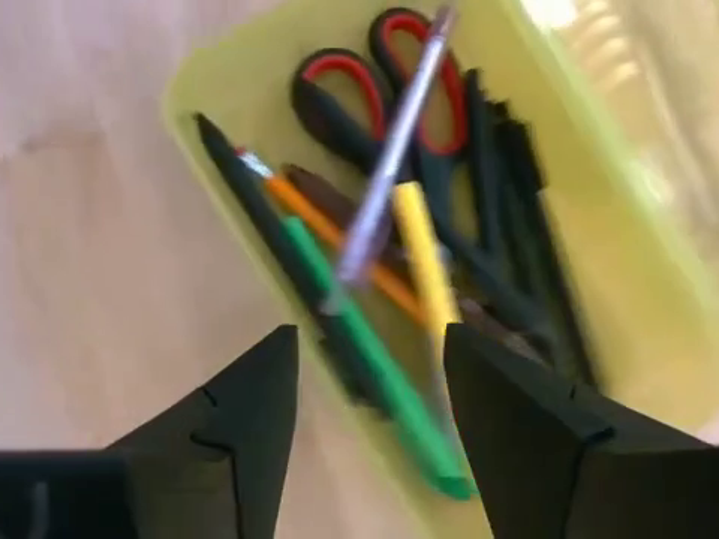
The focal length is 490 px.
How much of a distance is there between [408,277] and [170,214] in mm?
104

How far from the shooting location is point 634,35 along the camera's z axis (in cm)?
24.4

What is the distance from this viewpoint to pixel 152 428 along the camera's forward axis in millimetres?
61

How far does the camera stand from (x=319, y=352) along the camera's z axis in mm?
208

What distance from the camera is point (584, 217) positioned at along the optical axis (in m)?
0.231

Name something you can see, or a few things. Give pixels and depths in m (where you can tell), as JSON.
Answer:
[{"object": "purple pen", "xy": [394, 147], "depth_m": 0.196}, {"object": "school supplies", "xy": [414, 256]}]

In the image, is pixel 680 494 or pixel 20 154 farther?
pixel 20 154

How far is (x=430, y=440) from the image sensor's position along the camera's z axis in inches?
7.62

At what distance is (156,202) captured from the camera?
0.204m

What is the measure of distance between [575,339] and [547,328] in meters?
0.016

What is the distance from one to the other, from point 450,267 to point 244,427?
15.2 cm

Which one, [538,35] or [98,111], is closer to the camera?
[98,111]

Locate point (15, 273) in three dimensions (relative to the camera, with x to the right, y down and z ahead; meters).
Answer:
(-0.142, 0.001, 0.194)

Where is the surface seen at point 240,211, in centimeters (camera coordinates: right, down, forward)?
(-5.1, -2.5, 20.8)

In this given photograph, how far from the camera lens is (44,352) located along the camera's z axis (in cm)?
19.3

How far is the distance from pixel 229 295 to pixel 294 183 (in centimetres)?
5.5

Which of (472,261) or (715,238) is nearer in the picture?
(472,261)

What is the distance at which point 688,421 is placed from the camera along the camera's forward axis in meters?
0.233
